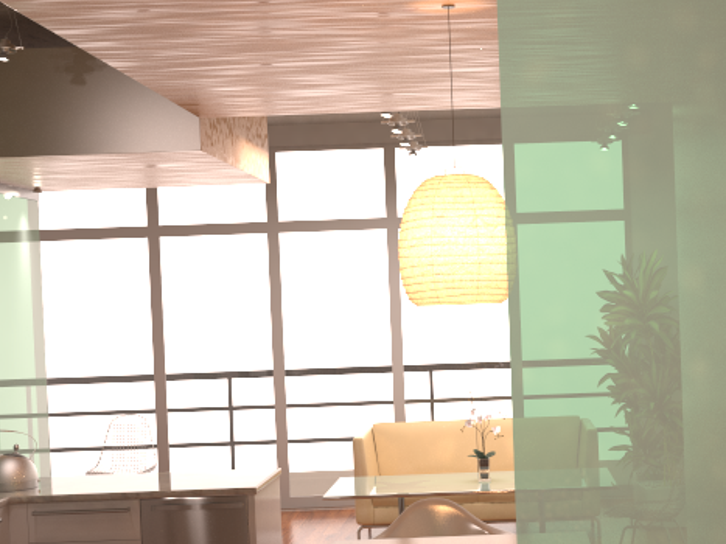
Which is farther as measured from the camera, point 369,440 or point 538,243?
point 369,440

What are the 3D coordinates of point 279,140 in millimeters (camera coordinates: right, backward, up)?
(-699, -11905, 1112)

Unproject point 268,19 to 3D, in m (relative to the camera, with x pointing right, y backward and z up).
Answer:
(-0.33, -4.97, 0.89)

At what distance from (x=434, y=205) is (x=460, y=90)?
87.9 inches

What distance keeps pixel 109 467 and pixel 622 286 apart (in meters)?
10.5

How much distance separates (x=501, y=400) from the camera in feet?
38.4

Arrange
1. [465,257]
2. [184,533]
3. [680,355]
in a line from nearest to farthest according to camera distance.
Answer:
[680,355], [465,257], [184,533]

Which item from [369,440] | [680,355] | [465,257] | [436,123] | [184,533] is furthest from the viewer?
[436,123]

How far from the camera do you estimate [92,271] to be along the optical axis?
12090 millimetres

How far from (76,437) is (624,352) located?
1052 cm

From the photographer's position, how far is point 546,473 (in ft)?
6.72

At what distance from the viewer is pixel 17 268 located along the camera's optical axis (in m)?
9.35

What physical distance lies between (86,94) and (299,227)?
446 centimetres

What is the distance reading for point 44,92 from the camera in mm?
7611

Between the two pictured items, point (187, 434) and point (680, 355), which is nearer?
point (680, 355)

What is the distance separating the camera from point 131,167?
8300 millimetres

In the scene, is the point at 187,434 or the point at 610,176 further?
the point at 187,434

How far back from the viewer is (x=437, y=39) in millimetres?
5401

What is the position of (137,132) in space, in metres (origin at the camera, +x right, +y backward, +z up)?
(-1.19, -7.56, 0.74)

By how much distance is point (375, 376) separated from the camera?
38.8 feet

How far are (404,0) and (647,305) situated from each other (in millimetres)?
2843

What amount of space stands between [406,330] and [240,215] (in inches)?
68.0

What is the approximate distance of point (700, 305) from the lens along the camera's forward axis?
6.65 feet
